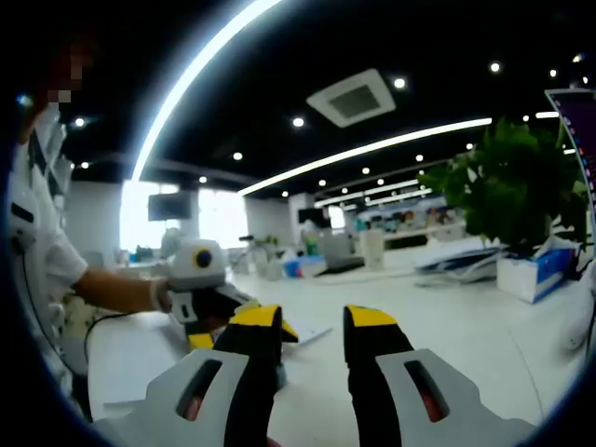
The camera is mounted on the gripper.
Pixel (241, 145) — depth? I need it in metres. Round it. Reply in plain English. About 3.6m.
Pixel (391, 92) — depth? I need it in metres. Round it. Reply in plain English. About 2.4m.
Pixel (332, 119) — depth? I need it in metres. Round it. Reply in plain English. About 2.8m.
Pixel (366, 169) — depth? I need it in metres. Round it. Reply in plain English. About 5.4m.
